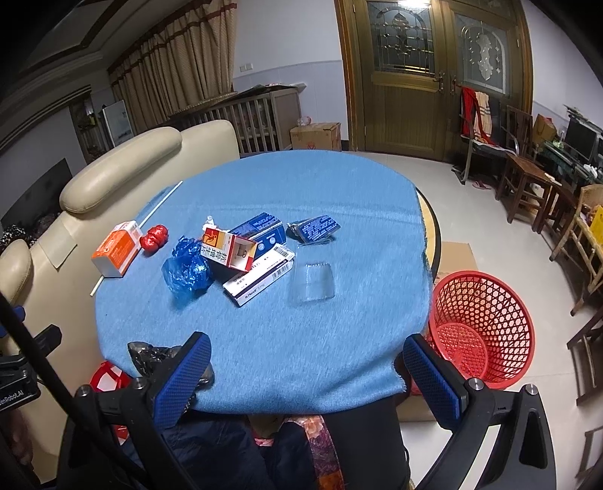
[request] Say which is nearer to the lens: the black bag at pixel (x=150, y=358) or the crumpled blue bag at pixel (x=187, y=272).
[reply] the black bag
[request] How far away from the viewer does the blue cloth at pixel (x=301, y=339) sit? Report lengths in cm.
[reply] 27.3 centimetres
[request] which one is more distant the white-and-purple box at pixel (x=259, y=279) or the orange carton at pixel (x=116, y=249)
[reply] the orange carton
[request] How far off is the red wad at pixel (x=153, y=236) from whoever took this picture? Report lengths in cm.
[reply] 44.1 centimetres
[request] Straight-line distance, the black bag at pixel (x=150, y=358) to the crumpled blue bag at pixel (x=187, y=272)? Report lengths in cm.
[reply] 14.5 centimetres
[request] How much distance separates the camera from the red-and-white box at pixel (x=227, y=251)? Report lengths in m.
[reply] 0.312 metres
